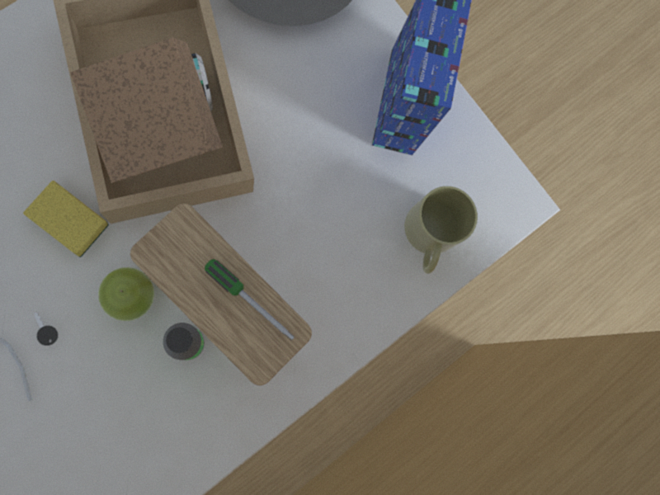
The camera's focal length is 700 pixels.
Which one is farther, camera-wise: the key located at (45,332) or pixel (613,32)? pixel (613,32)
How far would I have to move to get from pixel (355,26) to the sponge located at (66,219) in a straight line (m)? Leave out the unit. 0.502
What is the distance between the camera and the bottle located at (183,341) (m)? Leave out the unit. 0.819
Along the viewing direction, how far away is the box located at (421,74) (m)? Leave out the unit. 0.840
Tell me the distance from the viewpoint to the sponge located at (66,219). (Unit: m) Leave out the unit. 0.929
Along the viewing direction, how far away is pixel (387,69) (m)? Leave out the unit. 1.047
